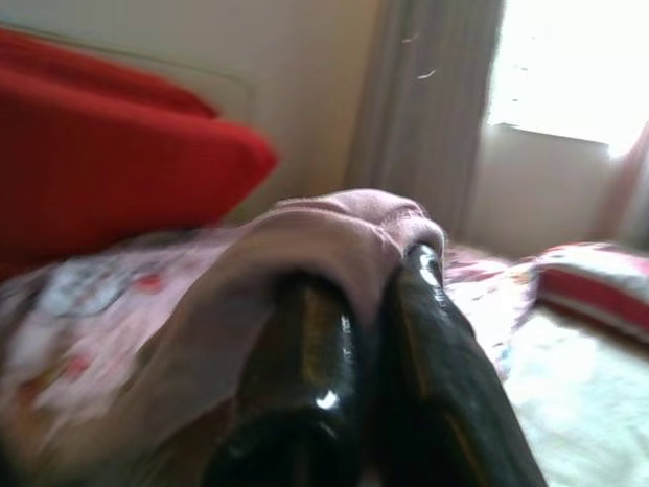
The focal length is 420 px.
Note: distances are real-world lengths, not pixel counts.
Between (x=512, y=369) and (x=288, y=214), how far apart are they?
3.148ft

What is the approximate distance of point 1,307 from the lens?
78.0 cm

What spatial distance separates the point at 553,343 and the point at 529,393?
0.917ft

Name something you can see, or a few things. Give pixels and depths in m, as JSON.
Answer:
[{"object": "pink blanket", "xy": [338, 218], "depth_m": 0.084}]

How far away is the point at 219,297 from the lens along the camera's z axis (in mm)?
86

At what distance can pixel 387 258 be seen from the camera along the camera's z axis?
0.254 feet

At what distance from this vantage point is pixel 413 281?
0.073 meters

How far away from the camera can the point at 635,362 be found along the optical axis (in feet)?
3.352

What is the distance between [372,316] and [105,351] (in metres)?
0.689

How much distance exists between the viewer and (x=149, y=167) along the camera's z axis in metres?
0.888

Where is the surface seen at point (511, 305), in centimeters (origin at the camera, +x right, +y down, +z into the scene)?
(50.4, 16.8, 112.0)

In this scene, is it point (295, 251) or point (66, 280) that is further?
point (66, 280)

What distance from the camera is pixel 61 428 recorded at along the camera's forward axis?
0.592 m

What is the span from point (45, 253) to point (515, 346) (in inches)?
43.41

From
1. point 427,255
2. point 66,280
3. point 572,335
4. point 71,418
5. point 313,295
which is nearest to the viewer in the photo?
point 313,295

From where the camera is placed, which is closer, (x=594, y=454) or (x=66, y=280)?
(x=594, y=454)

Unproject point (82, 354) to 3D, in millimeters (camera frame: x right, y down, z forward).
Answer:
(-368, 169, 629)

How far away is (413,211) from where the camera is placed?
111mm
